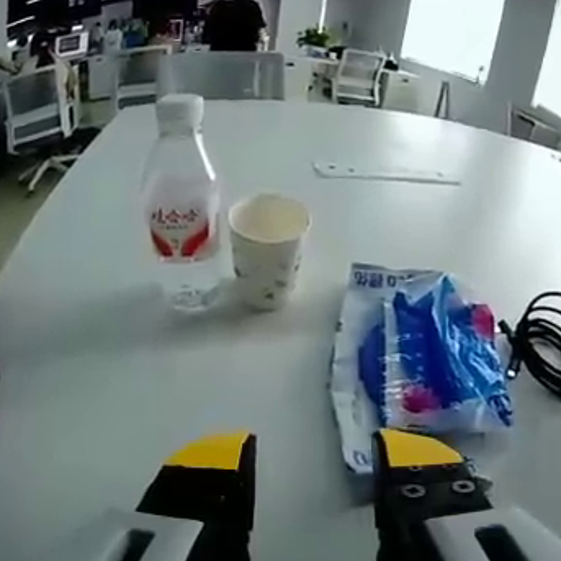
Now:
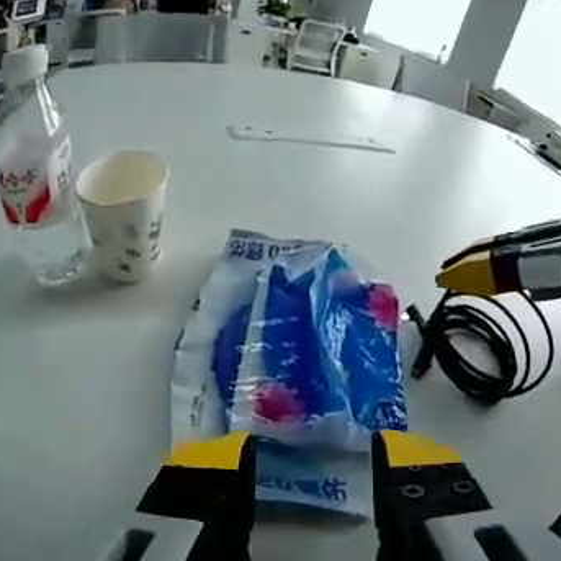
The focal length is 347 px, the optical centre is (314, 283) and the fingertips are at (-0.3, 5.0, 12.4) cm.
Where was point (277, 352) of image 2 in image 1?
[413, 360]
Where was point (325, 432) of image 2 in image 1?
[456, 419]
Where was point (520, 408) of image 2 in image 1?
out of view
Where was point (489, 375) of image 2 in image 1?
out of view
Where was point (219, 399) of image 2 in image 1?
[371, 401]
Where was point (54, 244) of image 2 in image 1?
[200, 275]
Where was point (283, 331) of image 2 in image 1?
[414, 344]
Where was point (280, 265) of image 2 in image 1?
[401, 292]
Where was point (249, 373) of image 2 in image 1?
[394, 378]
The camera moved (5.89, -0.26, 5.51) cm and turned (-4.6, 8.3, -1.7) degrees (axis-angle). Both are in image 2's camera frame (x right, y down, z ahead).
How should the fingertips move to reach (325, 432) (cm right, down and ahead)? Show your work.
Match in image 1: (456, 419)
Lens distortion: too large to triangulate
Estimated depth ≈ 16.5 cm
Right of the camera ≈ 0.6 cm
Down from the camera ≈ 7.6 cm
Offset = (right, down, depth) - fingertips = (0.6, 7.6, 16.5) - (-0.3, 5.0, 12.4) = (0.9, 2.6, 4.1) cm
Between the fingers? no
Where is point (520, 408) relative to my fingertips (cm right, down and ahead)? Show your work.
Match in image 1: out of view, so can't triangulate
Estimated depth ≈ 24.5 cm
Right of the camera ≈ 17.7 cm
Down from the camera ≈ 10.7 cm
Offset = (right, down, depth) - fingertips = (17.7, 10.7, 24.5) - (-0.3, 5.0, 12.4) = (18.0, 5.7, 12.1) cm
Between the fingers? no
